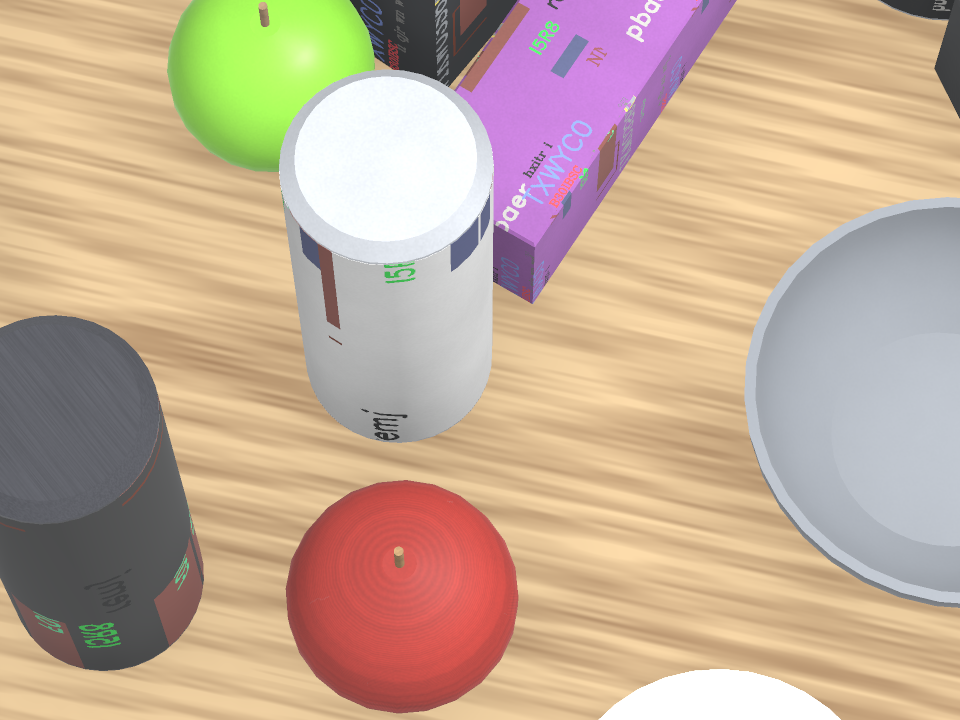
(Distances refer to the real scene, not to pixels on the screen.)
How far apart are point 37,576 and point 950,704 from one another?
25.4 cm

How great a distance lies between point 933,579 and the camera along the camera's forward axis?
0.830m

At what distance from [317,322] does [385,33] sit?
0.408ft

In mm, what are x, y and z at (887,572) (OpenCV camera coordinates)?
(111, 58, 827)

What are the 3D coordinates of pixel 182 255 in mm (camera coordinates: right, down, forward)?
(-87, -30, 882)

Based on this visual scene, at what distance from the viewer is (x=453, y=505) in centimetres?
80.2

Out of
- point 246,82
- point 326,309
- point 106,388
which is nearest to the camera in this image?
point 106,388

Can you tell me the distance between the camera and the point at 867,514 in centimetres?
84.7

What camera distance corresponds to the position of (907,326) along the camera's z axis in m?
0.867

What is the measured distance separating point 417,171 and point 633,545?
0.155 m

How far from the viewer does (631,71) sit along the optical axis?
2.812 feet

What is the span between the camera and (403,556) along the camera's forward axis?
30.70 inches

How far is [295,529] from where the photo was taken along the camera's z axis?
2.790 feet

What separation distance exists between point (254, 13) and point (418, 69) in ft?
0.204

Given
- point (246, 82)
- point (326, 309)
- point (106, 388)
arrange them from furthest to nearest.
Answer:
point (246, 82), point (326, 309), point (106, 388)

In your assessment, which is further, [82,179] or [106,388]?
[82,179]

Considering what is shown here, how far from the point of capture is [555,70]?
857mm

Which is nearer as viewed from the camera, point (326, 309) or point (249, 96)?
point (326, 309)

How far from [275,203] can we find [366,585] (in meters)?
0.149

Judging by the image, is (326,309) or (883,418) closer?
(326,309)

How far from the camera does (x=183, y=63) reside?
856mm

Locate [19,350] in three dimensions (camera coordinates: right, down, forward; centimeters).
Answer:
(-11.0, -0.2, 72.6)
